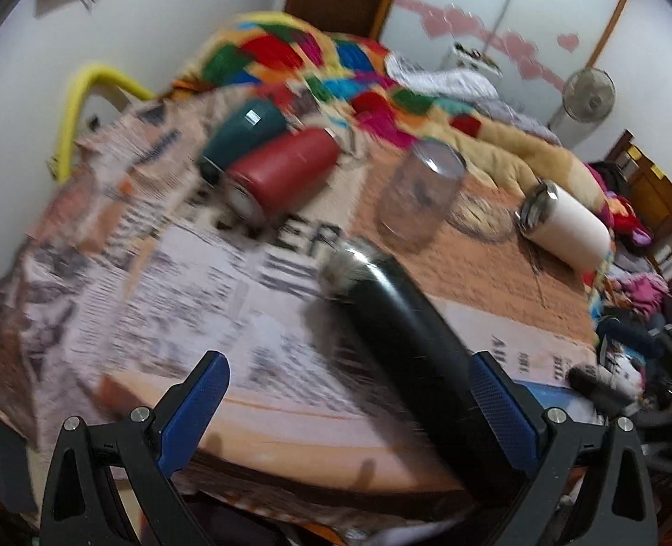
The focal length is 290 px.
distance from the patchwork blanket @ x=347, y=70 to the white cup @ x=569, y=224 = 76.4 cm.
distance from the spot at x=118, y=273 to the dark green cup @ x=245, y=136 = 18.1 cm.
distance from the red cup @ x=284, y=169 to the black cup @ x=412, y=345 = 17.0 cm.
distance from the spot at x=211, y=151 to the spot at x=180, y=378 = 19.3 cm.
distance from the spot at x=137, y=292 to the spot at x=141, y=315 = 2.3 cm.
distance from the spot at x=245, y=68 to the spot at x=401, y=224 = 53.1 cm.
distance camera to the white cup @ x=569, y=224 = 25.6 cm.
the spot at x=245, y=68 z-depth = 48.9 cm.
